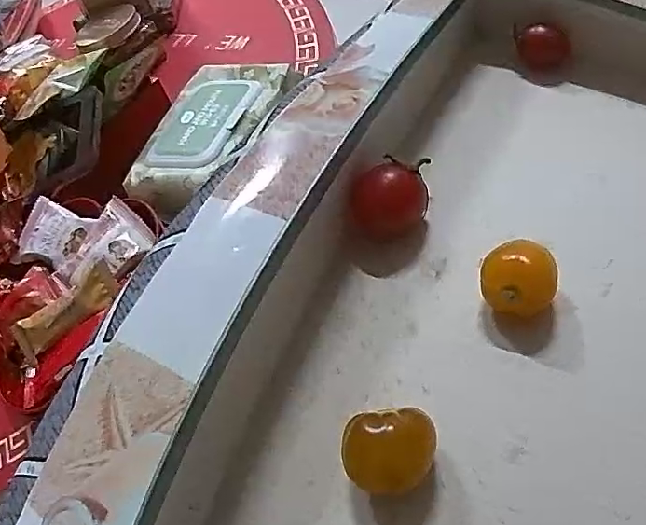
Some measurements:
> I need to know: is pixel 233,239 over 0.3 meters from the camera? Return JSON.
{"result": false}
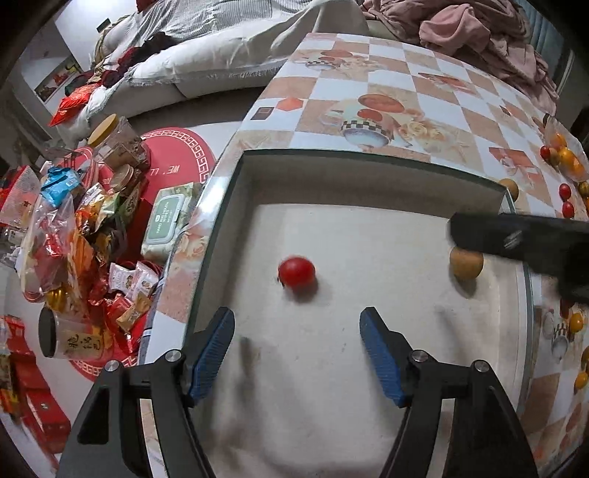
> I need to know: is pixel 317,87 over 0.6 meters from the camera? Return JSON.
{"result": false}
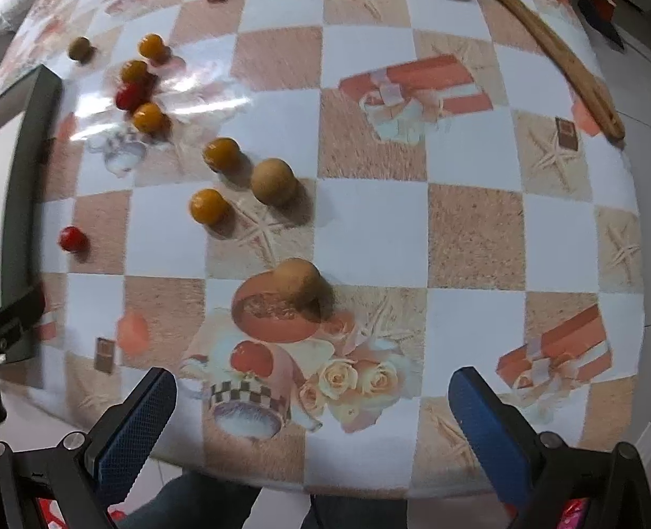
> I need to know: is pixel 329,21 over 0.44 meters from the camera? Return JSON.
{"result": false}
